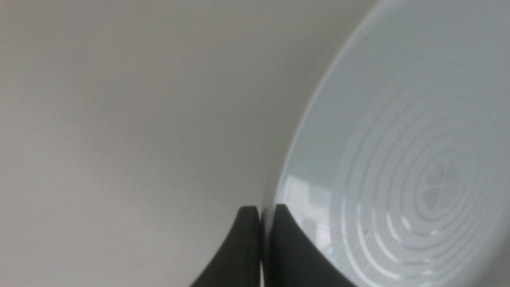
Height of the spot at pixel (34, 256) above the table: 0 millimeters
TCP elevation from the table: 55 millimeters
